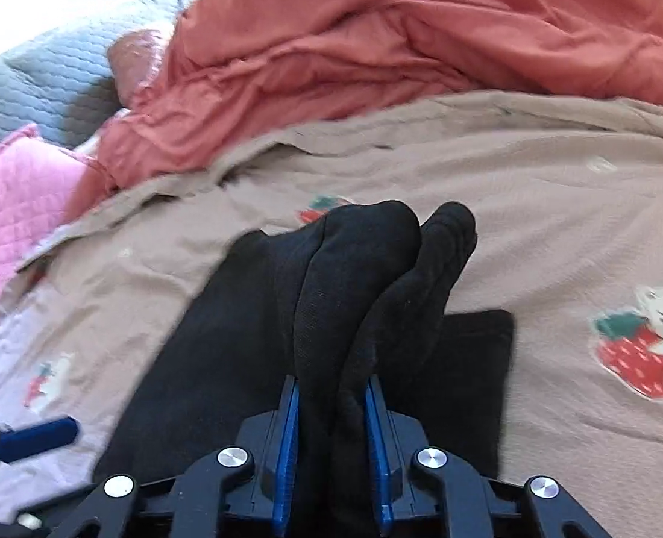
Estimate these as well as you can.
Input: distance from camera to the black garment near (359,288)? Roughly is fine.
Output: 128 millimetres
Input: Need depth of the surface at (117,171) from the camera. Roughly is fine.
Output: 628 millimetres
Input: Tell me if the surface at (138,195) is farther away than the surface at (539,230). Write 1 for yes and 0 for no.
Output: 1
